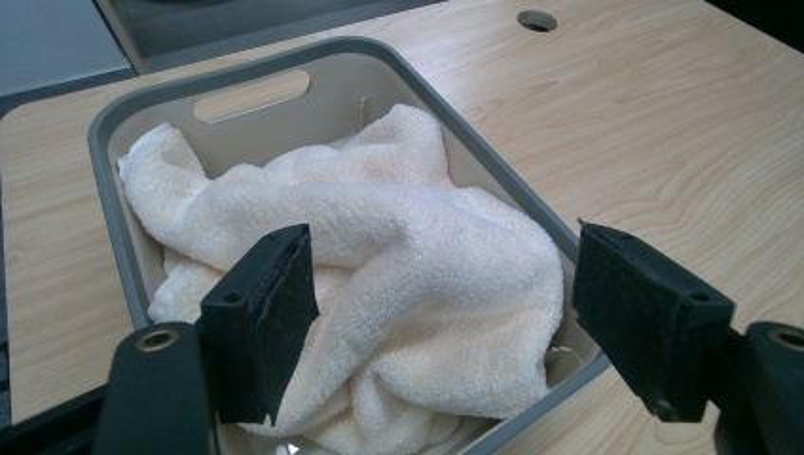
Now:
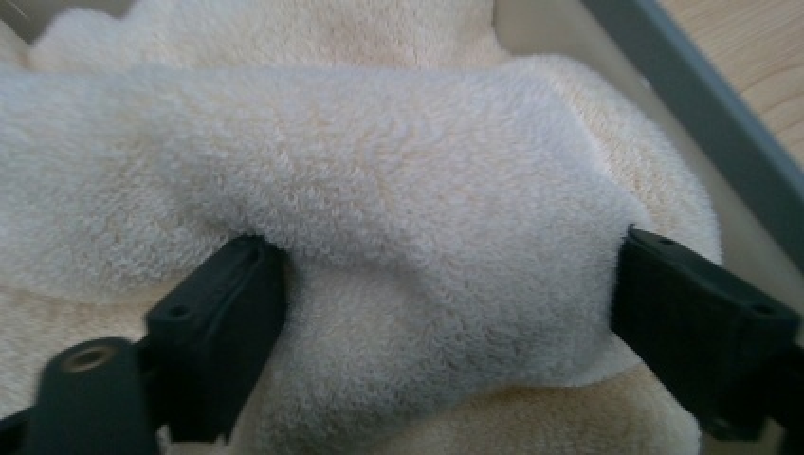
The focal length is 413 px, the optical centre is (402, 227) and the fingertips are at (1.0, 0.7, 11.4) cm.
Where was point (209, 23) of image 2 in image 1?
[316, 168]
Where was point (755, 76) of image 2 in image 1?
[605, 206]
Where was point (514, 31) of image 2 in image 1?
[459, 177]
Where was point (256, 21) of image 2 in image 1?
[338, 168]
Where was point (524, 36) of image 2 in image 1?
[463, 179]
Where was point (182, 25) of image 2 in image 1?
[302, 169]
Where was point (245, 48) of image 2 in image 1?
[332, 178]
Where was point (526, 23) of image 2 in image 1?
[463, 173]
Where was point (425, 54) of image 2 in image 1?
[413, 183]
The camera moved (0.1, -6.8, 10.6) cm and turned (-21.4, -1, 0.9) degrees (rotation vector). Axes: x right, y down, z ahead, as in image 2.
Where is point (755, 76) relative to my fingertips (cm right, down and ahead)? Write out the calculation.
Same point in image 1: (605, 206)
Lens distortion: small
Without the rotation = (605, 206) rotated by (21.4, 1, -0.9) degrees = (633, 36)
Shift in x = 633 - 755 = -122 px
Pixels from centre = 633 - 402 = 231 px
Depth = (focal length · move right - pixels from centre · move ahead) / shift = (413 · 0.1 - 231 · 10.6) / (-122) = (41.3 - 2448.6) / (-122) = -2407.3 / (-122) = 19.7 cm
Right of the camera ≈ 17.0 cm
Down from the camera ≈ -7.3 cm
From the fingertips = (right, down, depth) - fingertips = (17.0, -7.3, 19.7) - (1.0, 0.7, 11.4) = (16.0, -8.0, 8.3) cm
Between the fingers? no
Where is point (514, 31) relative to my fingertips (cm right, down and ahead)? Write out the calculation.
Same point in image 1: (459, 177)
Lens distortion: too large to triangulate
Estimated depth ≈ 13.2 cm
Right of the camera = (x - centre x) · depth / focal length = (514 - 402) · 13.2 / 413 = 3.6 cm
Down from the camera = (y - centre y) · depth / focal length = (31 - 227) · 13.2 / 413 = -6.3 cm
From the fingertips = (right, down, depth) - fingertips = (3.6, -6.3, 13.2) - (1.0, 0.7, 11.4) = (2.6, -7.0, 1.8) cm
Between the fingers? no
